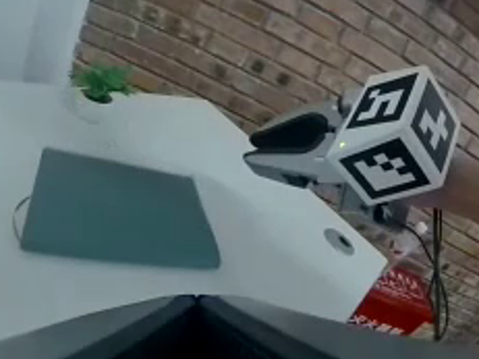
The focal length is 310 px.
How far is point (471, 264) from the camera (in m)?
0.96
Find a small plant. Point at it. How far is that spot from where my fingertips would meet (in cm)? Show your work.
Where the fingertips would meet: at (227, 285), depth ≈ 11.0 cm
Small plant: at (98, 84), depth ≈ 48.3 cm
Ahead = object depth − fingertip depth = 48.3 − 11.0 = 37.3 cm
Right of the fingertips ≈ -18.0 cm
Down from the fingertips ≈ -14.6 cm
Straight-line distance = √(ahead² + right² + down²) = √(37.3² + (-18.0)² + (-14.6)²) = 43.9 cm
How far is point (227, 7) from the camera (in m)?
0.78
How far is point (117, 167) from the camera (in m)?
0.43
